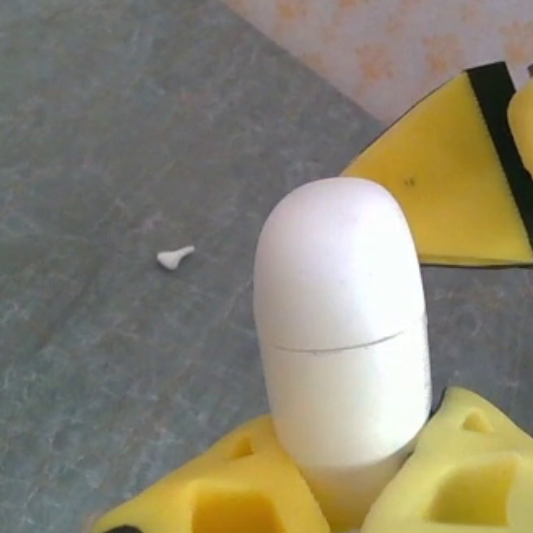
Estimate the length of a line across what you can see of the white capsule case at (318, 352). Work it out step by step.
Actual span ≈ 2.1 cm
Edge pixels: (261, 363), (426, 334)
Span in the image = √((426 - 261)² + (363 - 334)²) = 168 px
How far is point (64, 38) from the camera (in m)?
0.63
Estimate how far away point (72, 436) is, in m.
0.36
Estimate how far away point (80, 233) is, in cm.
46.5
